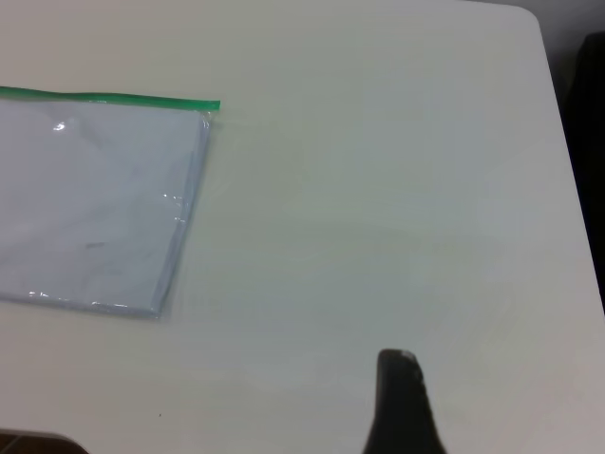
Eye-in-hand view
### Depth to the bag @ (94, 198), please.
~545 mm

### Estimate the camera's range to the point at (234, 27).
~684 mm

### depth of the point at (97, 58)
~644 mm

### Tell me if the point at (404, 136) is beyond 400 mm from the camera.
yes

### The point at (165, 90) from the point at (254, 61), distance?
~106 mm

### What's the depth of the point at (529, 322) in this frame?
~504 mm

